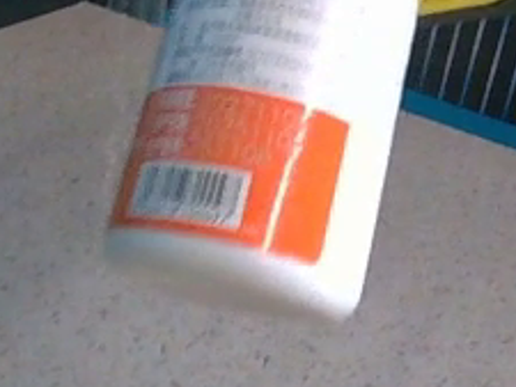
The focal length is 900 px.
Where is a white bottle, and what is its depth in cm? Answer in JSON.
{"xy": [262, 147], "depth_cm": 13.5}
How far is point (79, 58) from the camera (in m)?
0.66
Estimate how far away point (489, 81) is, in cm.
71.9
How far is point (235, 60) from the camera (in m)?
0.14
